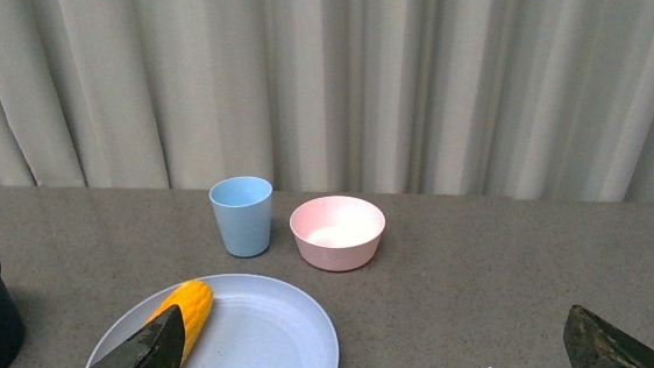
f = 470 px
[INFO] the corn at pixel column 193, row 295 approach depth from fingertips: 286 mm.
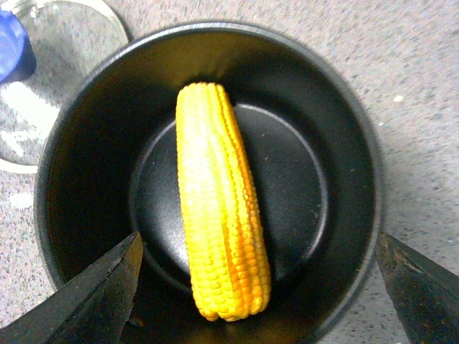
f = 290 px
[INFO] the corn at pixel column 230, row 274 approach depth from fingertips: 39 mm.
